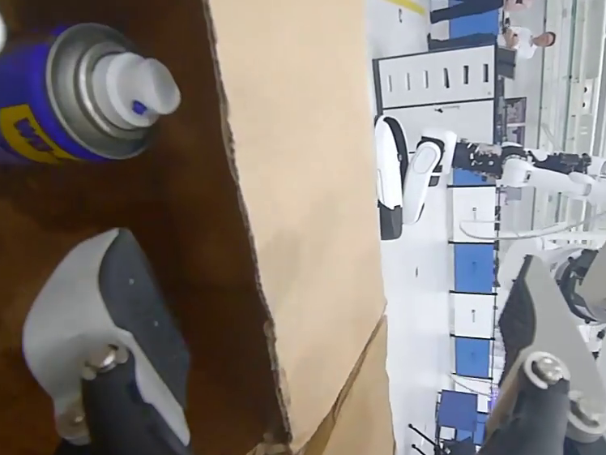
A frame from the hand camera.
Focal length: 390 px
the white pump cap at 134,89 width (real) (centimeters) ... 2.5
depth at the white pump cap at 134,89 (centimeters) ... 11.8
depth to the blue spray can (centimeters) ... 11.5
